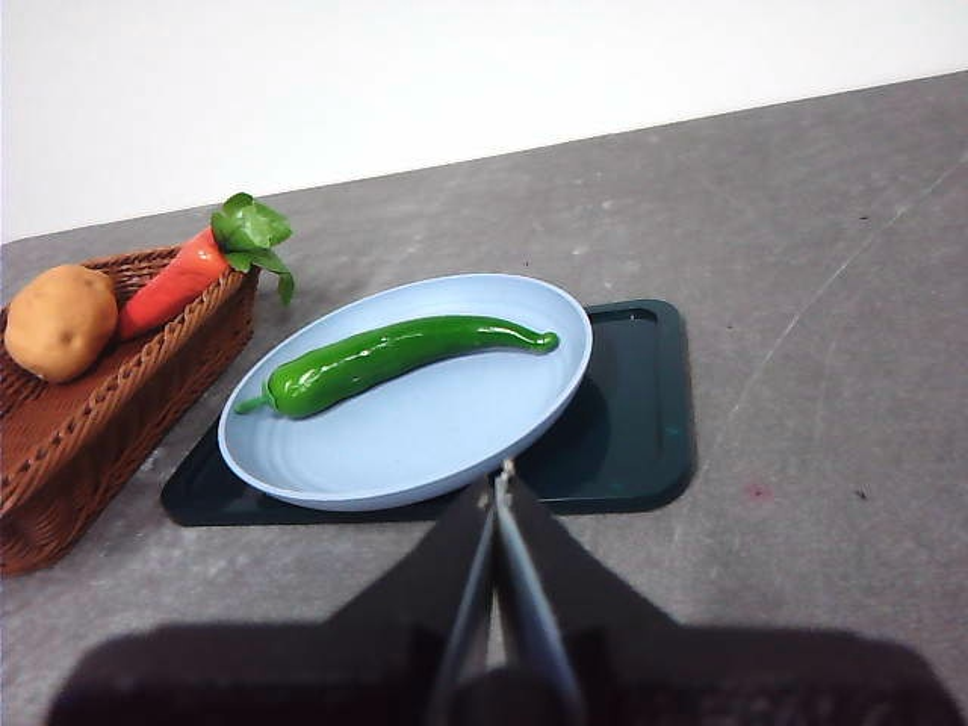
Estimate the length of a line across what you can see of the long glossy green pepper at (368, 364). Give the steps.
Physical size ≈ 14.7 cm
Opposite edges: (260, 393), (519, 325)
Size in pixels = √((519 - 260)² + (393 - 325)²) = 268 px
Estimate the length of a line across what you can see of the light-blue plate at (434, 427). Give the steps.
Physical size ≈ 18.9 cm
Opposite edges: (227, 462), (591, 326)
Size in pixels = √((591 - 227)² + (462 - 326)²) = 389 px
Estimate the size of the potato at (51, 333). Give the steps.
Physical size ≈ 7.9 cm
Opposite edges: (28, 369), (93, 270)
Size in pixels = √((93 - 28)² + (369 - 270)²) = 118 px
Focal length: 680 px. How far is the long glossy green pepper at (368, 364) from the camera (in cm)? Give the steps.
Distance from the camera = focal length × physical size / size in pixels = 680 × 14.7 / 268 = 37.3 cm
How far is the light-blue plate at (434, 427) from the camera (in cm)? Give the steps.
Distance from the camera = focal length × physical size / size in pixels = 680 × 18.9 / 389 = 33.0 cm
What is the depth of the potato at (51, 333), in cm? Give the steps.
Distance from the camera = focal length × physical size / size in pixels = 680 × 7.9 / 118 = 45.5 cm
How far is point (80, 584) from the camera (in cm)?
32.2
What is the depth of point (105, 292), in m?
0.480
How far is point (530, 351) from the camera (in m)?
0.382
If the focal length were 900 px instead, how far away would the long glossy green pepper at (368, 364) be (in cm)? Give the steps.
Distance from the camera = focal length × physical size / size in pixels = 900 × 14.7 / 268 = 49.4 cm
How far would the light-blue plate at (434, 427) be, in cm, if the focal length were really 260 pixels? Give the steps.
Distance from the camera = focal length × physical size / size in pixels = 260 × 18.9 / 389 = 12.6 cm
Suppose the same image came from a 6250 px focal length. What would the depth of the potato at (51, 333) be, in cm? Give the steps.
Distance from the camera = focal length × physical size / size in pixels = 6250 × 7.9 / 118 = 418.4 cm
